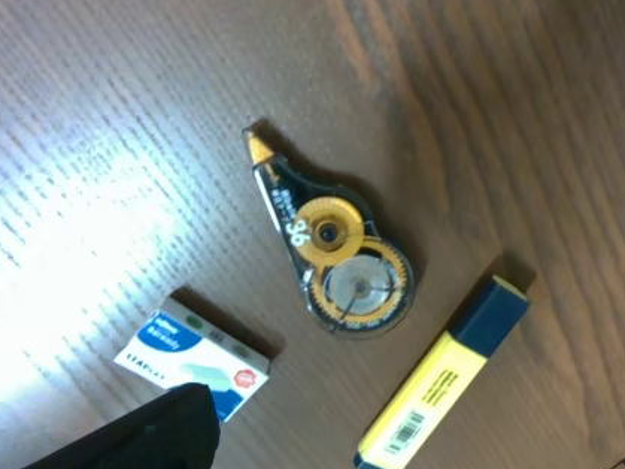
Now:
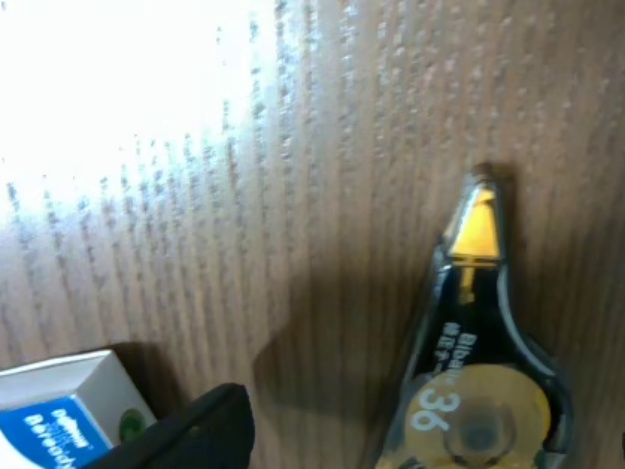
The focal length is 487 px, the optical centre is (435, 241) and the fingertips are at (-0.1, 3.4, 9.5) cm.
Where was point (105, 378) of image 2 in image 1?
[170, 304]
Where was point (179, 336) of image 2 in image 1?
[191, 276]
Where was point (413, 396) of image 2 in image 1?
[284, 230]
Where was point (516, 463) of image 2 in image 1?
[357, 239]
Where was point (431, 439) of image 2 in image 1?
[308, 247]
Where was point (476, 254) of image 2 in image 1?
[264, 158]
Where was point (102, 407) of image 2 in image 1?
[176, 313]
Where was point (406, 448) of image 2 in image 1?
[300, 257]
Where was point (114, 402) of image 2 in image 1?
[180, 312]
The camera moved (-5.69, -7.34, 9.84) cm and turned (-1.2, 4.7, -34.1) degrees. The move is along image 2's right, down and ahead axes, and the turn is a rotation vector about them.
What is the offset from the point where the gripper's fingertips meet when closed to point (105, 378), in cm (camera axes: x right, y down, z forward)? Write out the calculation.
Match in image 1: (170, 304)
Lens distortion: small
Corrected for the turn = (170, 304) rotated by (1.2, -4.7, 34.1) degrees = (131, 118)
Shift in y = 118 - 378 = -260 px
Pixels from centre = 118 - 241 = -123 px
Depth = (focal length * move down - pixels from centre * move ahead) / shift = (487 * (-7.34) - (-123) * 9.84) / (-260) = (-3574.58 - (-1210.32)) / (-260) = -2364.26 / (-260) = 9.1 cm
Right of the camera: about -6.3 cm
Down from the camera: about 2.6 cm
From the fingertips = (right, down, depth) - fingertips = (-6.3, 2.6, 9.1) - (-0.1, 3.4, 9.5) = (-6.2, -0.8, -0.4) cm
Between the fingers? no
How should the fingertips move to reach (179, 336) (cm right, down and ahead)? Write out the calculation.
Match in image 1: (191, 276)
Lens distortion: small
Corrected for the turn = (191, 276) rotated by (1.2, -4.7, 34.1) degrees = (167, 106)
Shift in y = 106 - 336 = -230 px
Pixels from centre = 106 - 241 = -135 px
Depth = (focal length * move down - pixels from centre * move ahead) / shift = (487 * (-7.34) - (-135) * 9.84) / (-230) = (-3574.58 - (-1328.4)) / (-230) = -2246.18 / (-230) = 9.8 cm
Right of the camera = (x - centre x) * depth / focal length = (179 - 435) * 9.8 / 487 = -5.2 cm
Down from the camera = (y - centre y) * depth / focal length = (336 - 241) * 9.8 / 487 = 1.9 cm
From the fingertips = (right, down, depth) - fingertips = (-5.2, 1.9, 9.8) - (-0.1, 3.4, 9.5) = (-5.1, -1.5, 0.3) cm
Between the fingers? no
